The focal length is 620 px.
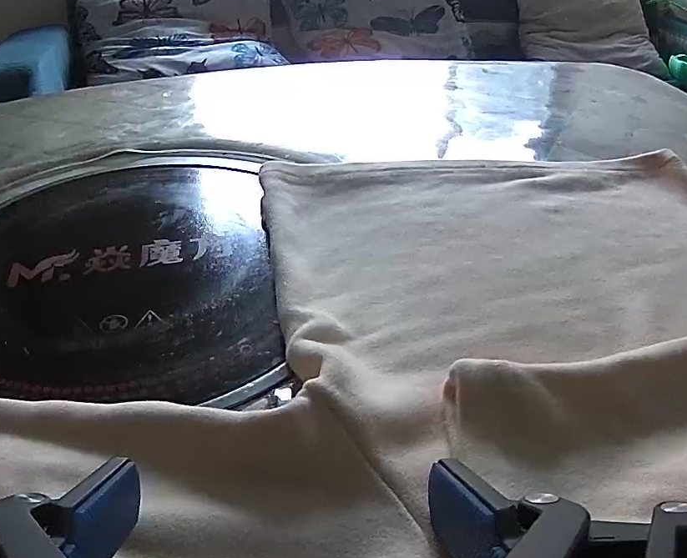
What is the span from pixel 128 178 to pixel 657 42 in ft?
8.370

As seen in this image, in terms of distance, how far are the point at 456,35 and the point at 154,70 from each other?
101.4cm

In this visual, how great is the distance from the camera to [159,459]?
175mm

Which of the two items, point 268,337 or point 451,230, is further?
point 451,230

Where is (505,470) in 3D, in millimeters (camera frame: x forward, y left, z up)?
(171, -48, -55)

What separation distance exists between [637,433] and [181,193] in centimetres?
27.2

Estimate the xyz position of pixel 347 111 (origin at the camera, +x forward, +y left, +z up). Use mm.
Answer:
(471, -5, 130)

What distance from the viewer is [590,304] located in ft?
0.829

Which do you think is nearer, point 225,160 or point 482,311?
point 482,311

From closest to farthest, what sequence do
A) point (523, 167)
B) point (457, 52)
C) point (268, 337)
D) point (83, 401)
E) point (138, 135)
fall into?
point (83, 401), point (268, 337), point (523, 167), point (138, 135), point (457, 52)

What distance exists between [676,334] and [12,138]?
1.547 ft

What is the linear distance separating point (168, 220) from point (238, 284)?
0.246 ft

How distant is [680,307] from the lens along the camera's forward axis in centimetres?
25.3

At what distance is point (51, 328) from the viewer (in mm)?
243

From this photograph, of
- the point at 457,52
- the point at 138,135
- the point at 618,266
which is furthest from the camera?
the point at 457,52

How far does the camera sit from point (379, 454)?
171 mm

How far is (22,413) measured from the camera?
0.618 ft

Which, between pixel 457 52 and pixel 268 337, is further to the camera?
pixel 457 52

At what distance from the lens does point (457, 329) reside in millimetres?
237

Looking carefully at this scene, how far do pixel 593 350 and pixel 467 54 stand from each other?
77.79 inches

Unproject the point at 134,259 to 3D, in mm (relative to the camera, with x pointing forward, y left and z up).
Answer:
(289, 100, 10)

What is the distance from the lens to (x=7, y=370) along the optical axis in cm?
21.8

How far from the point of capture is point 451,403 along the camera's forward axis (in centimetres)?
18.8
